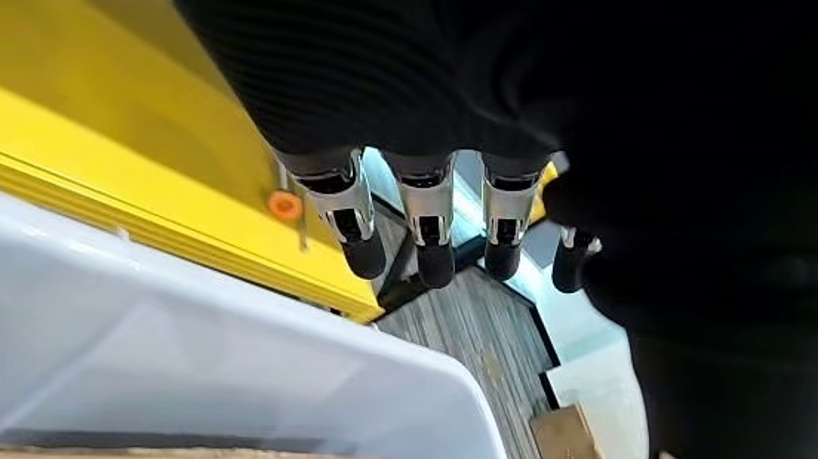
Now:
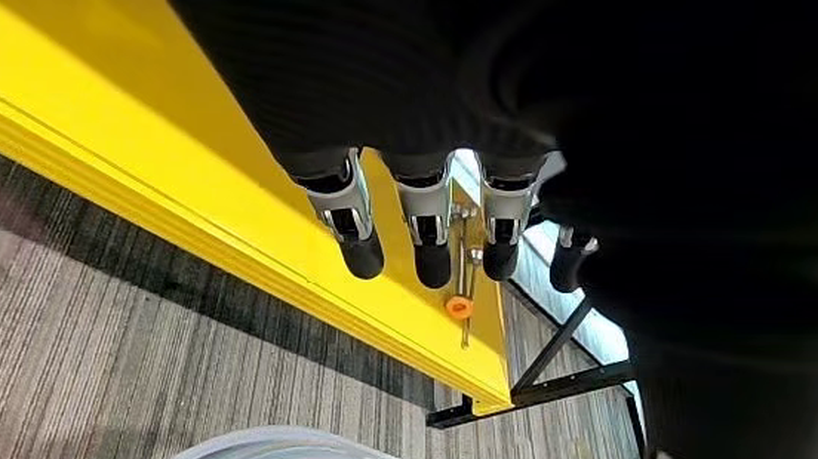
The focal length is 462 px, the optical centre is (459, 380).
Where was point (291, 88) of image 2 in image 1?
on the gripper
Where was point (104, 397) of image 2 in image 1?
out of view
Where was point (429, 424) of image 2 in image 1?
hidden
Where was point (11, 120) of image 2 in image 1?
out of view
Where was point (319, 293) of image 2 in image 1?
[80, 190]
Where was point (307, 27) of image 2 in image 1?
on the gripper
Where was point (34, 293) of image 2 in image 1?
out of view
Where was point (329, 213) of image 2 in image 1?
on the gripper
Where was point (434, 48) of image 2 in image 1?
on the gripper
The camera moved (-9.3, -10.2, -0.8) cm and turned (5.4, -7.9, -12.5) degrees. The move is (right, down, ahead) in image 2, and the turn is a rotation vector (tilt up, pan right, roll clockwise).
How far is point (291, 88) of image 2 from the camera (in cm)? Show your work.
In image 1: it moves with the camera, so can't triangulate
Depth ~ 7.2 cm
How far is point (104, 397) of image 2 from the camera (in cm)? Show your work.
In image 1: out of view, so can't triangulate
Depth ~ 46.9 cm
